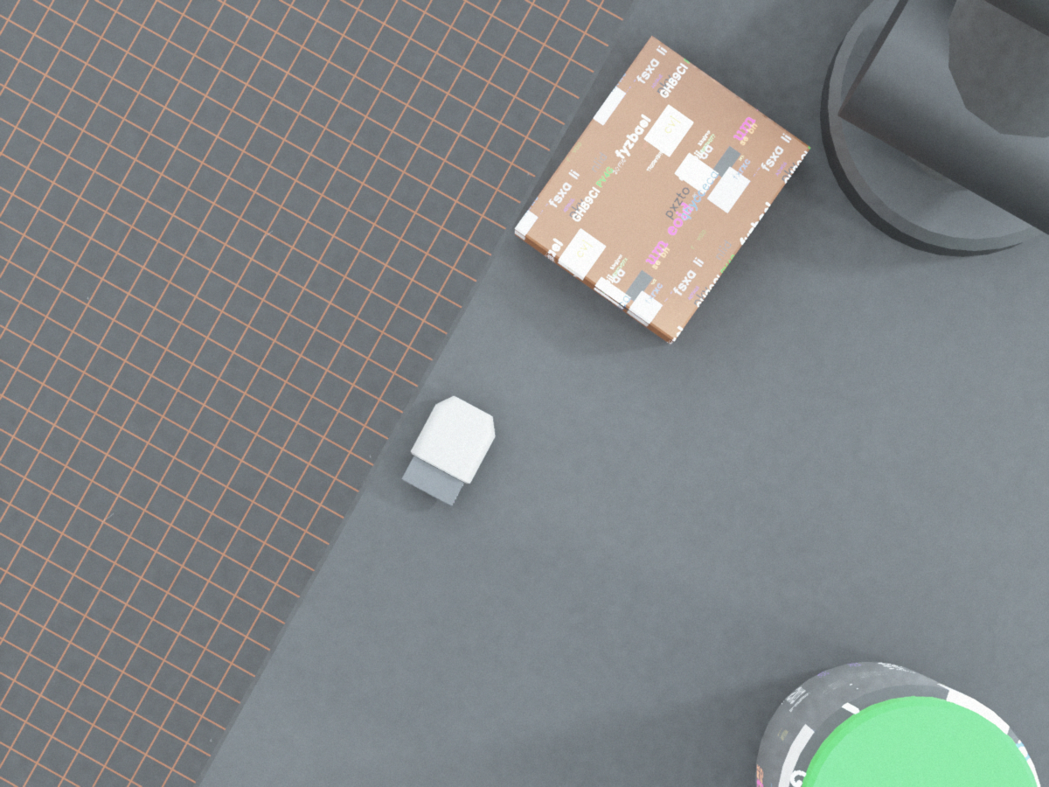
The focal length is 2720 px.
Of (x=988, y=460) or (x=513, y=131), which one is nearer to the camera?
(x=988, y=460)

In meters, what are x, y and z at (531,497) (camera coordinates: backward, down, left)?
(-1.025, 0.039, -0.002)

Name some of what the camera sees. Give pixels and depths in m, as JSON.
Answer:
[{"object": "box", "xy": [661, 190], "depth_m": 1.003}]

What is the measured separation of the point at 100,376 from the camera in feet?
5.894

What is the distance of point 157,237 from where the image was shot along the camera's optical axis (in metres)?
1.800

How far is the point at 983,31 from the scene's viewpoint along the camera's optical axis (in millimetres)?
848

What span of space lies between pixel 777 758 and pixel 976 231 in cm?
20.7

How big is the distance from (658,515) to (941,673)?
0.399 feet

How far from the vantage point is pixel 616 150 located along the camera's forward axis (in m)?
1.003

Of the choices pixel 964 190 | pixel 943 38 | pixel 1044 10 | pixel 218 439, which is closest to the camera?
pixel 1044 10

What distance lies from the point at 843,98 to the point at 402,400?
2.733 ft

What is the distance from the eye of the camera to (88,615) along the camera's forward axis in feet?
5.877

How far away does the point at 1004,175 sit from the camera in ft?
2.960

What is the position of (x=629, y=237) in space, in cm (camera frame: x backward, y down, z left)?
(-100.2, -5.8, -3.9)

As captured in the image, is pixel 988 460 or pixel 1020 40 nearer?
pixel 1020 40

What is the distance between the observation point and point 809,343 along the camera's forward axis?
102.7cm

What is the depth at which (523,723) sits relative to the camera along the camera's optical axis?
3.353ft
